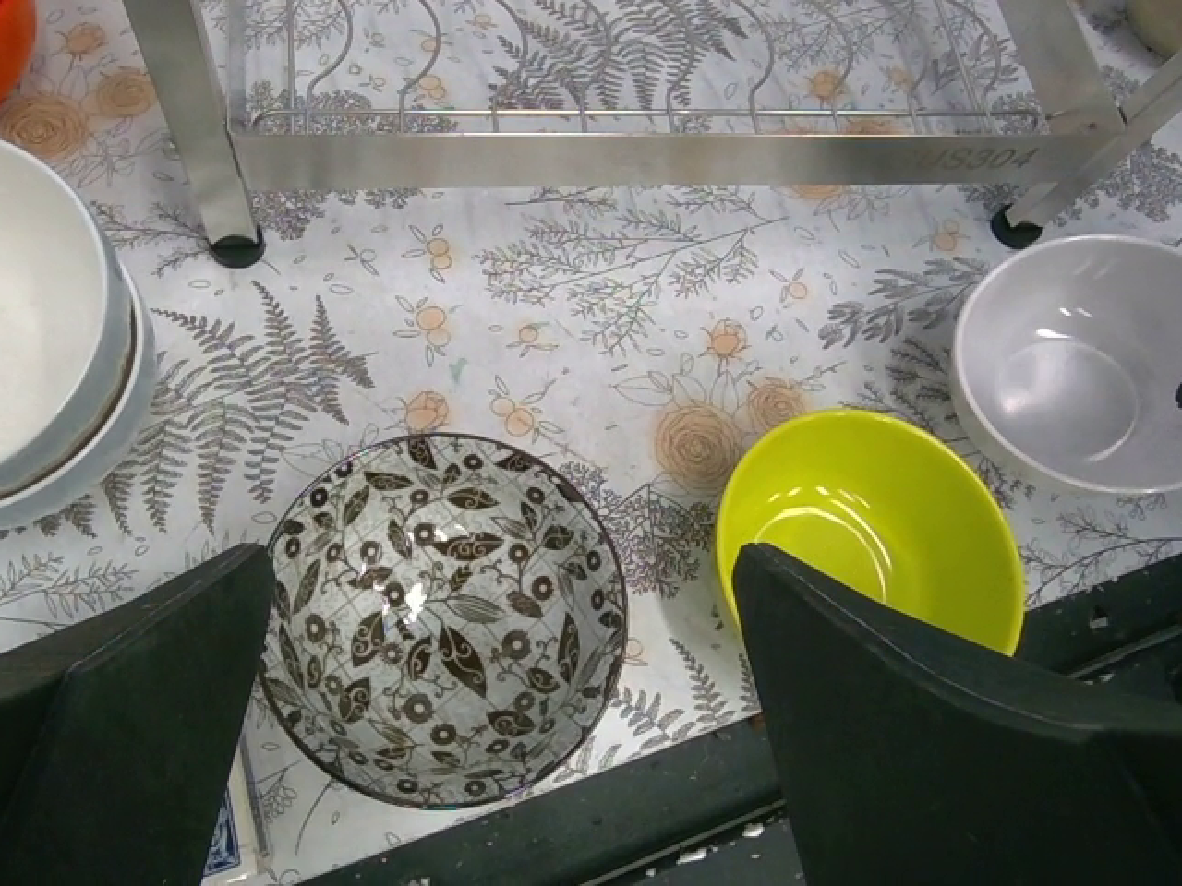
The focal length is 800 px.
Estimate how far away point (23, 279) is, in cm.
24.6
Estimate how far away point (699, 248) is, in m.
0.38
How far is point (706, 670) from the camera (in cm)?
30.7
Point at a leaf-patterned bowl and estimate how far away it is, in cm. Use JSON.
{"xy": [447, 626], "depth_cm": 29.3}
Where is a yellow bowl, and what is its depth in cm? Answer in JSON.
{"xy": [850, 490], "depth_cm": 32.0}
